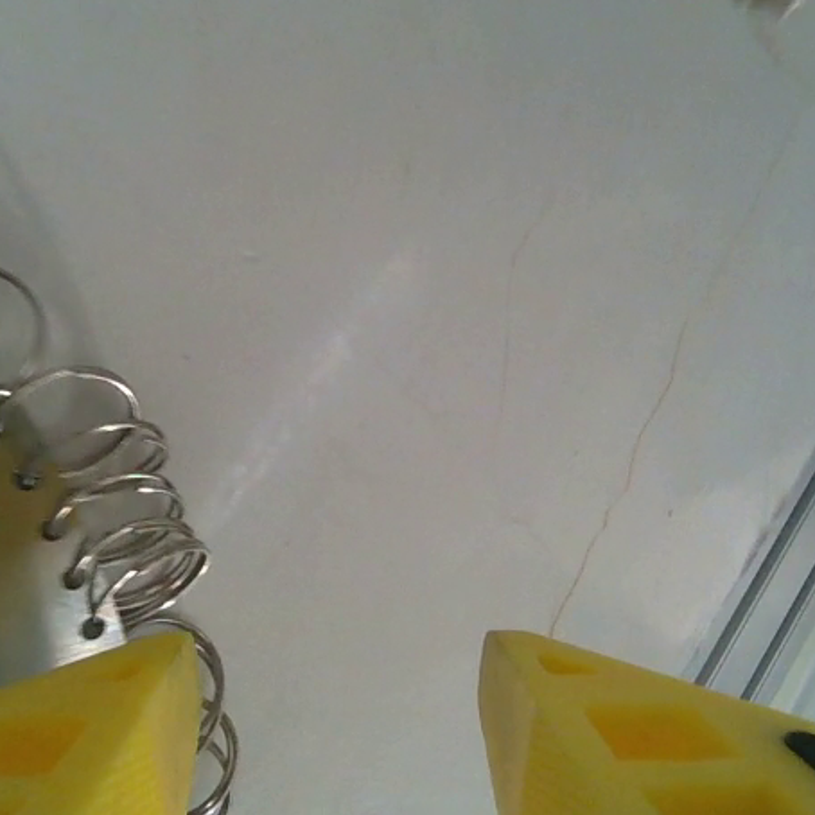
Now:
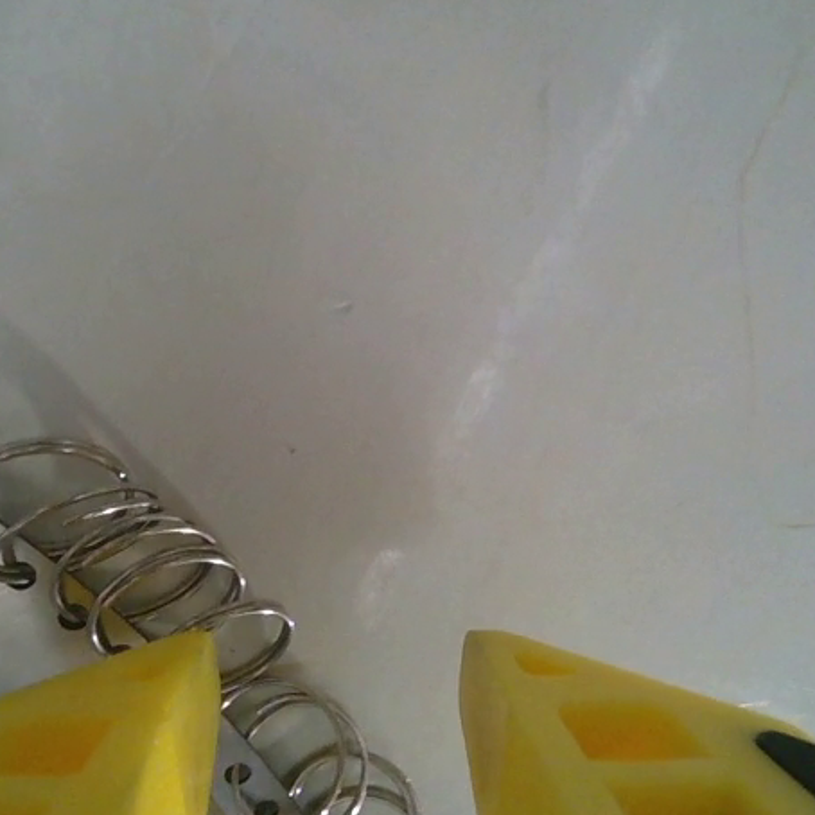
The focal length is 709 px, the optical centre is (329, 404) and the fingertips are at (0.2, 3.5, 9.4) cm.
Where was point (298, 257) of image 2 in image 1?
[230, 209]
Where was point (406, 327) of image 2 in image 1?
[293, 288]
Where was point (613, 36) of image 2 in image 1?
[454, 143]
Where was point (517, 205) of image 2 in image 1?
[381, 226]
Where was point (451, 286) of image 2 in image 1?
[329, 268]
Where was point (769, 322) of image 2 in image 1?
[518, 359]
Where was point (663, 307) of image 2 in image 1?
[458, 328]
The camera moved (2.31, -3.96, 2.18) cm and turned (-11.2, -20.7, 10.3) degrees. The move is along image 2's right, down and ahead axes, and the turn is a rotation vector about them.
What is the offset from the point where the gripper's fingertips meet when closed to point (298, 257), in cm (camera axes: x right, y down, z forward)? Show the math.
Match in image 1: (230, 209)
Lens distortion: small
Without the rotation = (230, 209) rotated by (11.2, 20.7, -10.3) degrees = (441, 46)
Shift in y = 46 - 257 = -211 px
Pixels from centre = 46 - 404 = -358 px
Depth = (focal length · move down - pixels from centre · move ahead) / shift = (709 · (-3.96) - (-358) · 2.18) / (-211) = (-2807.64 - (-780.44)) / (-211) = -2027.2 / (-211) = 9.6 cm
Right of the camera = (x - centre x) · depth / focal length = (298 - 329) · 9.6 / 709 = -0.4 cm
Down from the camera = (y - centre y) · depth / focal length = (257 - 404) · 9.6 / 709 = -2.0 cm
Offset = (right, down, depth) - fingertips = (-0.4, -2.0, 9.6) - (0.2, 3.5, 9.4) = (-0.6, -5.5, 0.2) cm
Would closing now pinch that exact spot? no
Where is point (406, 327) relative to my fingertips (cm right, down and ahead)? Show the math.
Match in image 1: (293, 288)
Lens distortion: small
Without the rotation = (293, 288) rotated by (11.2, 20.7, -10.3) degrees = (525, 114)
Shift in y = 114 - 327 = -213 px
Pixels from centre = 114 - 404 = -290 px
Depth = (focal length · move down - pixels from centre · move ahead) / shift = (709 · (-3.96) - (-290) · 2.18) / (-213) = (-2807.64 - (-632.2)) / (-213) = -2175.44 / (-213) = 10.2 cm
Right of the camera = (x - centre x) · depth / focal length = (406 - 329) · 10.2 / 709 = 1.1 cm
Down from the camera = (y - centre y) · depth / focal length = (327 - 404) · 10.2 / 709 = -1.1 cm
Offset = (right, down, depth) - fingertips = (1.1, -1.1, 10.2) - (0.2, 3.5, 9.4) = (0.9, -4.6, 0.8) cm
Would closing now pinch that exact spot? no
